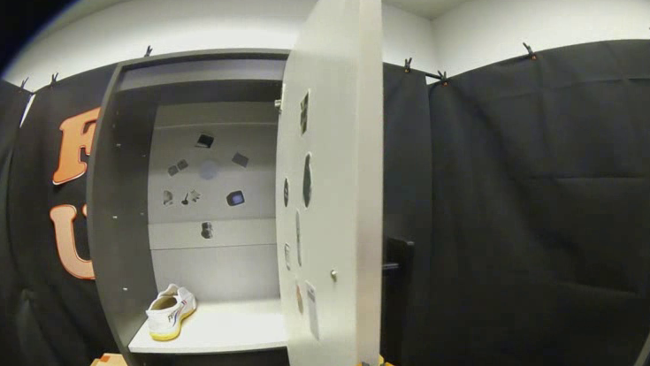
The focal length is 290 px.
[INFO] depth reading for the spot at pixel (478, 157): 948 mm
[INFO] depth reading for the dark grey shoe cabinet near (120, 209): 470 mm
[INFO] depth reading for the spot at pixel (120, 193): 475 mm
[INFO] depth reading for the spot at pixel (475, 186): 949 mm
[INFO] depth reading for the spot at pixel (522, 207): 756 mm
